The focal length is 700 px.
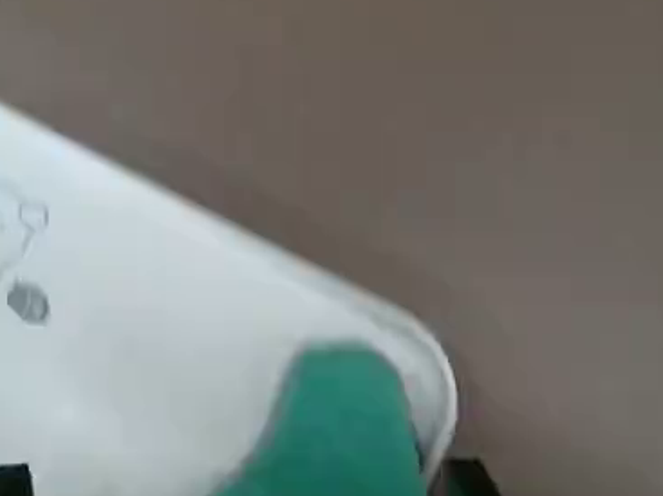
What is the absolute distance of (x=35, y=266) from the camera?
0.337 meters

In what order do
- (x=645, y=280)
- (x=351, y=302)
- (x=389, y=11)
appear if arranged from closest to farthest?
(x=645, y=280) < (x=351, y=302) < (x=389, y=11)

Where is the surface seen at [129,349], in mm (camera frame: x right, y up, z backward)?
(-92, -46, -314)

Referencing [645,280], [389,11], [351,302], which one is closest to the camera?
[645,280]

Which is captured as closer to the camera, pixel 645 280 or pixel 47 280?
pixel 645 280

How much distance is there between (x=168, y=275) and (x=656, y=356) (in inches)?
7.90

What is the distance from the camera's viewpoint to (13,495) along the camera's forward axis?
12.6 centimetres

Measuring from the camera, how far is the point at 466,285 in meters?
0.282

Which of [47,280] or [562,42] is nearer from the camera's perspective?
[562,42]

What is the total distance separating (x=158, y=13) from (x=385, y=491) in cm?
25.4

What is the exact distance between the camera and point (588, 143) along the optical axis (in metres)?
0.282

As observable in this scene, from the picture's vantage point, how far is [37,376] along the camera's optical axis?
1.062 ft

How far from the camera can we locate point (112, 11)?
0.359 meters

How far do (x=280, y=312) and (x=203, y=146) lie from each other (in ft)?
0.294

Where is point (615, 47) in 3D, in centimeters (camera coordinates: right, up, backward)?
(11.4, 8.1, -28.7)

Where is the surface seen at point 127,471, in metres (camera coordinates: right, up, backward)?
(-0.089, -0.097, -0.302)

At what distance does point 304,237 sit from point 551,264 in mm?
101

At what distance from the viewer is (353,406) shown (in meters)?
0.262

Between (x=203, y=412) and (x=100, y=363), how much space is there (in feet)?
0.187

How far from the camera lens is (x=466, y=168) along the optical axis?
29.2 centimetres

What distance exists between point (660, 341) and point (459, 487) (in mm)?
163

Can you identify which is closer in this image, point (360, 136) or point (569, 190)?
point (569, 190)

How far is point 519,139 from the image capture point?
28.9 cm
